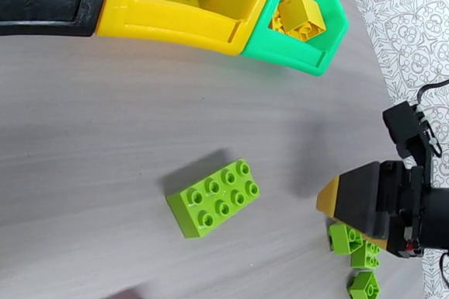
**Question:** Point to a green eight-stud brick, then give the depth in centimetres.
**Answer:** (214, 197), 22 cm

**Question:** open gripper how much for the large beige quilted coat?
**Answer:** The camera can't see the large beige quilted coat from here.

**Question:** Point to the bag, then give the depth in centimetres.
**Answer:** I can't find the bag in this picture.

